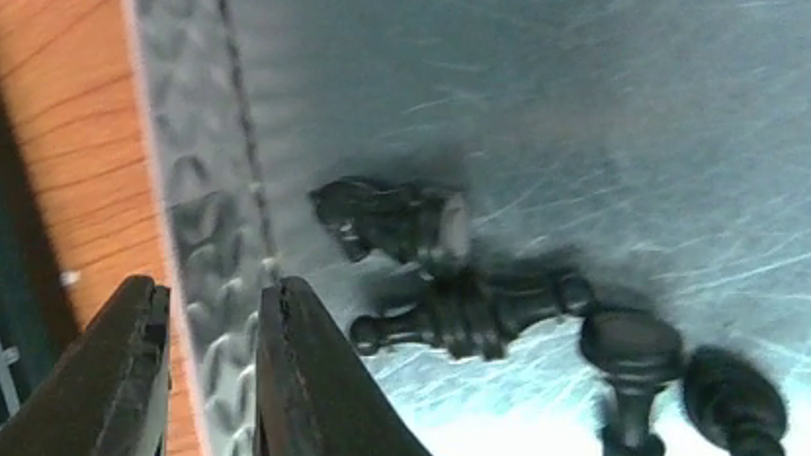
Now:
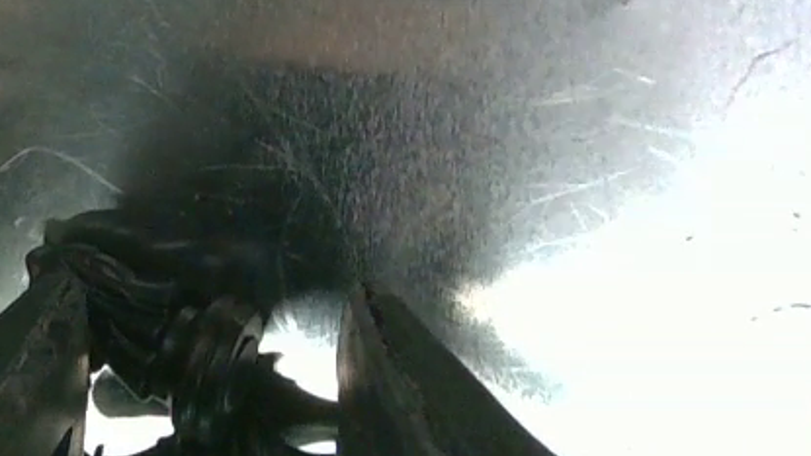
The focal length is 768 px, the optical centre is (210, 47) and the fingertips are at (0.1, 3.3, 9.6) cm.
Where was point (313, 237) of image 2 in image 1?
[485, 136]
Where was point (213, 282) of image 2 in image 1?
[429, 183]
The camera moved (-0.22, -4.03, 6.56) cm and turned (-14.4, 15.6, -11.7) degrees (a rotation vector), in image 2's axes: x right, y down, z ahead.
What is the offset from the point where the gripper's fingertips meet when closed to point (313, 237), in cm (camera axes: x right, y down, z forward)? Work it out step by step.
In image 1: (485, 136)
Lens distortion: small
Without the rotation = (485, 136) rotated by (14.4, -15.6, 11.7) degrees = (262, -27)
Parallax in y = -27 − 237 = -264 px
Pixels from centre = -27 − 47 = -74 px
Depth = (focal length × move down − pixels from centre × move ahead) / parallax = (768 × (-4.03) − (-74) × 6.56) / (-264) = (-3095.04 − (-485.44)) / (-264) = -2609.6 / (-264) = 9.9 cm
Right of the camera = (x − centre x) × depth / focal length = (313 − 210) × 9.9 / 768 = 1.3 cm
Down from the camera = (y − centre y) × depth / focal length = (237 − 47) × 9.9 / 768 = 2.4 cm
Offset = (right, down, depth) − fingertips = (1.3, 2.4, 9.9) − (0.1, 3.3, 9.6) = (1.2, -0.9, 0.3) cm
Would the fingertips close on that exact spot? maybe
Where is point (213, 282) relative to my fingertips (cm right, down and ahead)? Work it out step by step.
In image 1: (429, 183)
Lens distortion: small
Without the rotation = (429, 183) rotated by (14.4, -15.6, 11.7) degrees = (202, 6)
Parallax in y = 6 − 282 = -276 px
Pixels from centre = 6 − 47 = -41 px
Depth = (focal length × move down − pixels from centre × move ahead) / parallax = (768 × (-4.03) − (-41) × 6.56) / (-276) = (-3095.04 − (-268.96)) / (-276) = -2826.08 / (-276) = 10.2 cm
Right of the camera = (x − centre x) × depth / focal length = (213 − 210) × 10.2 / 768 = 0.0 cm
Down from the camera = (y − centre y) × depth / focal length = (282 − 47) × 10.2 / 768 = 3.1 cm
Offset = (right, down, depth) − fingertips = (0.0, 3.1, 10.2) − (0.1, 3.3, 9.6) = (-0.1, -0.2, 0.6) cm
Would the fingertips close on that exact spot? maybe
